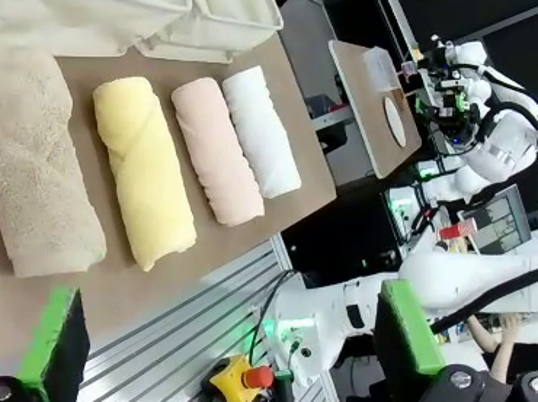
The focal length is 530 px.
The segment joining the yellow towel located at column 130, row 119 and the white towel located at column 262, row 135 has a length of 32.9 centimetres.
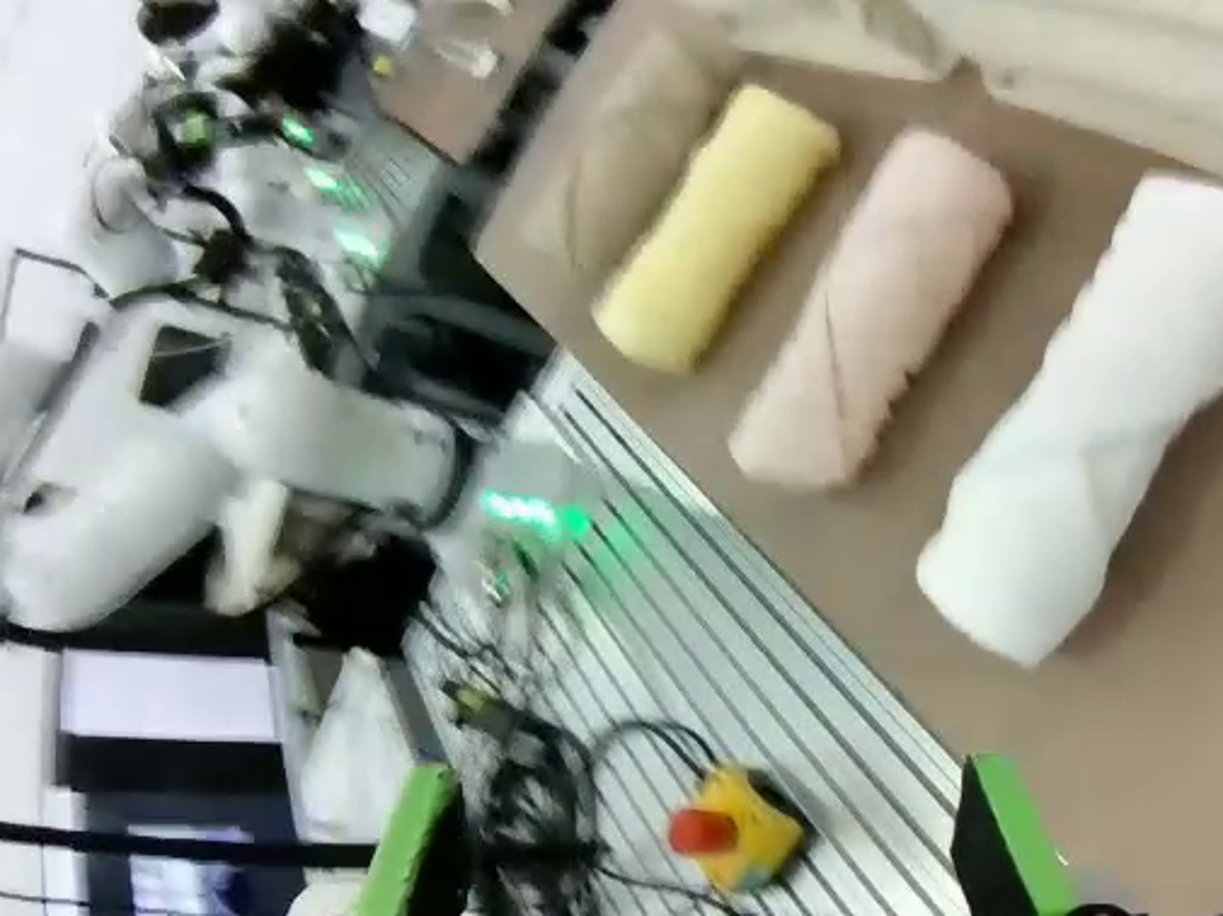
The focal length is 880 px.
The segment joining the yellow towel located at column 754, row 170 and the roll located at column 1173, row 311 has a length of 32.3 centimetres.
